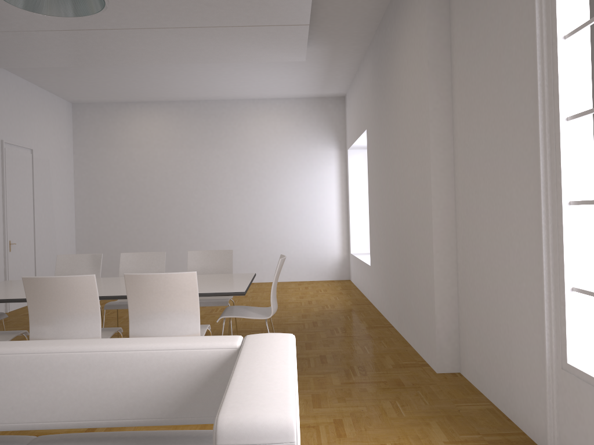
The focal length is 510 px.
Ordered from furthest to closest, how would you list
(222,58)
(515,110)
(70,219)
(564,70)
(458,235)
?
(70,219), (222,58), (458,235), (515,110), (564,70)

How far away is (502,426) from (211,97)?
7895mm

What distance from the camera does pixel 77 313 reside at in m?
3.40

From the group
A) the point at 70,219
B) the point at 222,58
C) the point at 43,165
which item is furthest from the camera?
the point at 70,219

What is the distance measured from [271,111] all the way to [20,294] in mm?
6558

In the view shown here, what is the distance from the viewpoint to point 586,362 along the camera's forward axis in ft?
7.79

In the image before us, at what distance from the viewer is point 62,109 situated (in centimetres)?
932

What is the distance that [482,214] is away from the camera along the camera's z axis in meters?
3.47

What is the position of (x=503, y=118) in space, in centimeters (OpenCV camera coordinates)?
(124, -56, 309)

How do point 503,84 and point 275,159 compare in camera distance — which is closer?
point 503,84

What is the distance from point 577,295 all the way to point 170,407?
1913 millimetres

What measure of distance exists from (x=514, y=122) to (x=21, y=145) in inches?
287

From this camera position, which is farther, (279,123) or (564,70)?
(279,123)

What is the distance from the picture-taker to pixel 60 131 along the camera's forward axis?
9228 millimetres

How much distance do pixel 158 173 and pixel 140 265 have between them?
15.4 ft

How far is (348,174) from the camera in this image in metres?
9.62

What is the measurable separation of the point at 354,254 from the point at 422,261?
504cm

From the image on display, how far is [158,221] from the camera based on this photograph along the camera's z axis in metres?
9.76

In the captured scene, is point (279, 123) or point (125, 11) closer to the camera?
point (125, 11)

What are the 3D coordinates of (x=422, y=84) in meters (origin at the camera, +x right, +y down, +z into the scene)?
(1.03, -1.05, 4.24)

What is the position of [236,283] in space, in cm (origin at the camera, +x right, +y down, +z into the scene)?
(-50, 59, 425)

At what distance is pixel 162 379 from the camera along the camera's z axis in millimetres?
1702

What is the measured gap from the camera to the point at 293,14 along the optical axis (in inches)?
206
